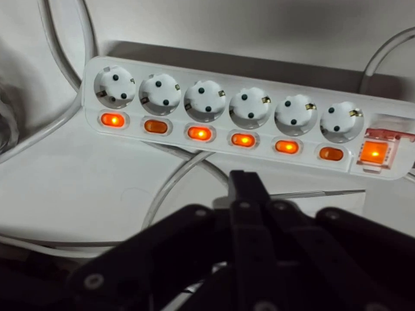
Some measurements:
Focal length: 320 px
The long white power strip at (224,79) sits twenty-nine centimetres from the camera.
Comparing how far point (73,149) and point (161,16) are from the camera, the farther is point (73,149).
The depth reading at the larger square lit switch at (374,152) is thirty-one centimetres.
